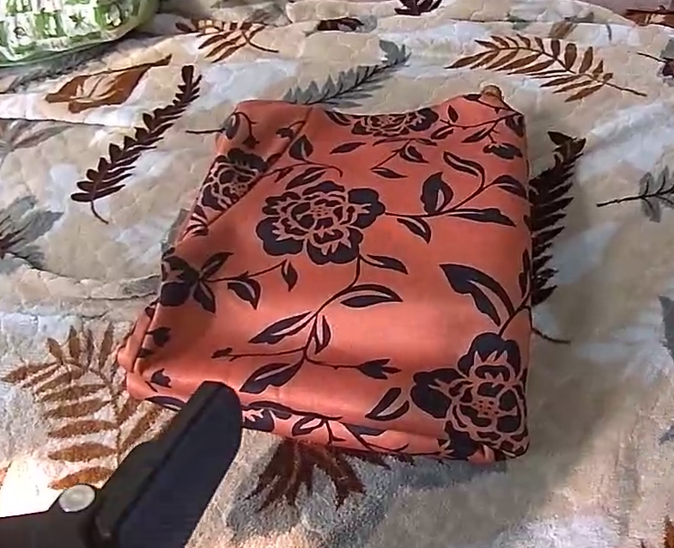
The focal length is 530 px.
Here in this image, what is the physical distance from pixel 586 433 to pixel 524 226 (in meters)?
0.133

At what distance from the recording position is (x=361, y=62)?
1.748 ft

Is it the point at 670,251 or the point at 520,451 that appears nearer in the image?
the point at 520,451

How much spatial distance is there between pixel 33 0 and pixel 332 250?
557mm

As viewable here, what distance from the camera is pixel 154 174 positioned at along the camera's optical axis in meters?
0.463

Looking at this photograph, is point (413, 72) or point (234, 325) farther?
point (413, 72)

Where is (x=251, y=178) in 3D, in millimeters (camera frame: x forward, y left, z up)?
(368, 62, 66)

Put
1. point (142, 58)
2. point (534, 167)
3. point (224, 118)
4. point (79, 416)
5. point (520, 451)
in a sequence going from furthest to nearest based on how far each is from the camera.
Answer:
point (142, 58)
point (224, 118)
point (534, 167)
point (79, 416)
point (520, 451)

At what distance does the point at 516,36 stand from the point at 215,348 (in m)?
0.472

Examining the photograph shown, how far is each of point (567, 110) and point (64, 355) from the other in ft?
1.566

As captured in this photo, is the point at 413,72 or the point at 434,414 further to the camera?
the point at 413,72

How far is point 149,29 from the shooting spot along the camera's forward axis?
643mm

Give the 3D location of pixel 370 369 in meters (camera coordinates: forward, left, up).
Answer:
(0.276, -0.017, -0.050)

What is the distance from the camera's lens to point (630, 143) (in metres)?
0.408

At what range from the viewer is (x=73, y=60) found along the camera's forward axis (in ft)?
2.052

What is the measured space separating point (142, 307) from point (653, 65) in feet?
1.859

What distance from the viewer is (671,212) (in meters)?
0.359

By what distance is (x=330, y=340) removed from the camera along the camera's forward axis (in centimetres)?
29.6

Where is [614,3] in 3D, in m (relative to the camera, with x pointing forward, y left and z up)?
(0.527, -0.333, 0.339)

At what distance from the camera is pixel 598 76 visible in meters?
0.472

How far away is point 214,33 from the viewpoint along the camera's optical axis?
23.96 inches

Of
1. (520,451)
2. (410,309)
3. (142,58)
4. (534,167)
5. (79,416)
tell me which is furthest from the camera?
(142,58)

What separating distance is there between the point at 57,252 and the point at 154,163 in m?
0.125
